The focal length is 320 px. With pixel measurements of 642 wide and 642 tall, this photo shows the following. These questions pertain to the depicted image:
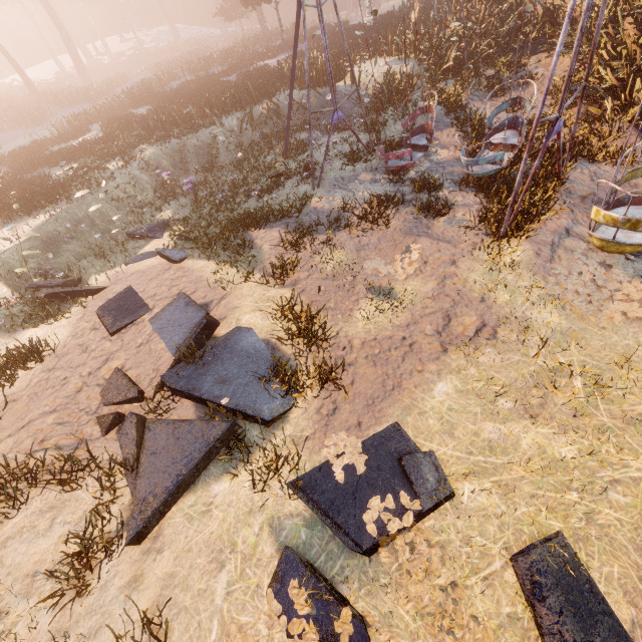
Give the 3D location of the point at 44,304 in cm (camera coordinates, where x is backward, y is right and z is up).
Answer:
(-877, -755, 45)

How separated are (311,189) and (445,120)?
5.64 meters

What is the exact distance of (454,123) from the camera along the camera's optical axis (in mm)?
11156

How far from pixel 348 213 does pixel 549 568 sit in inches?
326

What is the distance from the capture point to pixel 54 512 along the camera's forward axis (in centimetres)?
463

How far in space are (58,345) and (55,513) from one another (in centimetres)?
451

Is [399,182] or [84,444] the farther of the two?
[399,182]

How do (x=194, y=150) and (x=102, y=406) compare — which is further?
(x=194, y=150)

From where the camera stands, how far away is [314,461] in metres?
4.50

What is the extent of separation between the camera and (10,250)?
9.98m

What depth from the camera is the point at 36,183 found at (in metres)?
14.6

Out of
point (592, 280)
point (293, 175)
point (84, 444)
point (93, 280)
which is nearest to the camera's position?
point (84, 444)

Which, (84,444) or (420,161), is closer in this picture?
(84,444)

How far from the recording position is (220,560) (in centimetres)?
394

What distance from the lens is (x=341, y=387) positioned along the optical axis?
5.22 m

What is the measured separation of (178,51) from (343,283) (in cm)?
7094

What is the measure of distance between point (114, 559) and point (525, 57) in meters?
19.7

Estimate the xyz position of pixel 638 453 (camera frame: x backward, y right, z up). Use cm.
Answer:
(-375, 371, -155)

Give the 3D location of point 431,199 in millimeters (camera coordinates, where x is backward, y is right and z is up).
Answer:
(-8930, 3084, 3390)

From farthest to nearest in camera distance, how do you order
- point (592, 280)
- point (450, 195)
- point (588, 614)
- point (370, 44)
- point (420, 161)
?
point (370, 44), point (420, 161), point (450, 195), point (592, 280), point (588, 614)

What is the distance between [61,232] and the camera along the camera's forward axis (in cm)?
1088

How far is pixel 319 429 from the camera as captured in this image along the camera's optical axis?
15.8ft

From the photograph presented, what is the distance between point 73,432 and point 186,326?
2.71m
